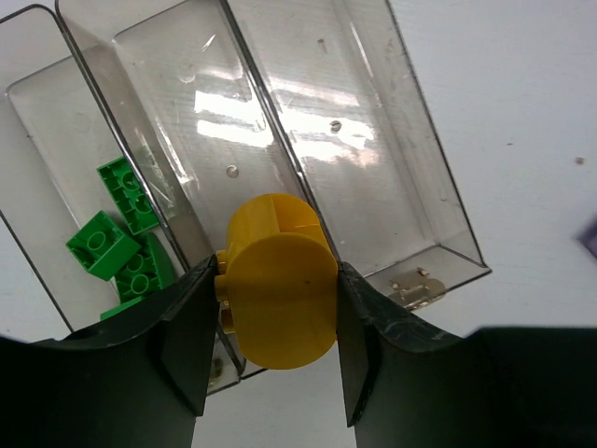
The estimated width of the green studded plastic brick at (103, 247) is 32mm.
